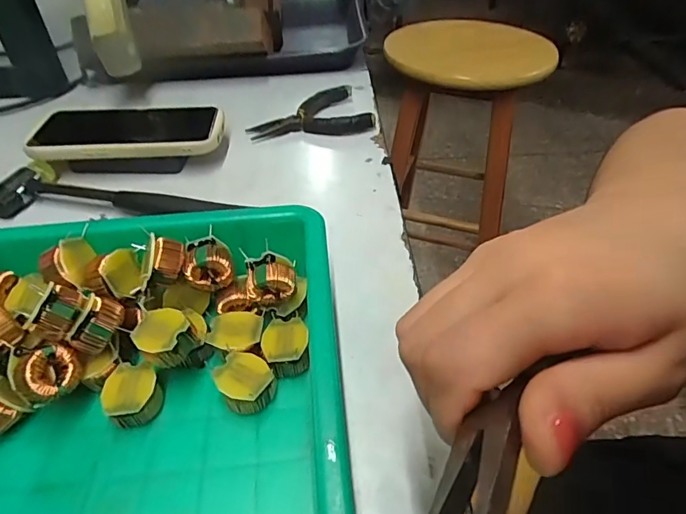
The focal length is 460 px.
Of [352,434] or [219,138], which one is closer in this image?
[352,434]

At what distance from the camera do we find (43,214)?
39.1 cm

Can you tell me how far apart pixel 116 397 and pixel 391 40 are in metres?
0.74

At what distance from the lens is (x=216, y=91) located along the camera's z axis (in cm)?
58.5

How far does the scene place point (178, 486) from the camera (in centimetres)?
21.9

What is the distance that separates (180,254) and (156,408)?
0.08 metres

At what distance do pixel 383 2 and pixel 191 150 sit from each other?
173.8 centimetres

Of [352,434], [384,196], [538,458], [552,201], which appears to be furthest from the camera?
[552,201]

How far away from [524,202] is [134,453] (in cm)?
157.4

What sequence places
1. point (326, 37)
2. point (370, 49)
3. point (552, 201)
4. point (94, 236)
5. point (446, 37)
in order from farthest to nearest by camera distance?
point (370, 49)
point (552, 201)
point (446, 37)
point (326, 37)
point (94, 236)

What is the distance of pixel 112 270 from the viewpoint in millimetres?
255

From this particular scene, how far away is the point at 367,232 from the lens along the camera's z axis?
357 millimetres

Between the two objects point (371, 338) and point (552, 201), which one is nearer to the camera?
point (371, 338)

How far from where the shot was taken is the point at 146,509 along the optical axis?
0.691 ft

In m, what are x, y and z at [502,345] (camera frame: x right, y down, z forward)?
(0.043, 0.024, 0.125)

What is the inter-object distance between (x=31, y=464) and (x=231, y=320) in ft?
0.39

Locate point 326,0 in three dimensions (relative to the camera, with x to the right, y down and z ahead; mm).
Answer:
(-26, -413, 741)

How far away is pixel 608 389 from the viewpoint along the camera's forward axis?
0.12 metres

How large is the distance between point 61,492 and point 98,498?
0.02 m

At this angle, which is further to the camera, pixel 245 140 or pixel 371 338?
pixel 245 140

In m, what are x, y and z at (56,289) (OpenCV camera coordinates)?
(-0.148, 0.017, 0.238)

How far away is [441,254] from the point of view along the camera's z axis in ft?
4.58

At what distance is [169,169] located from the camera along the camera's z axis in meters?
0.42
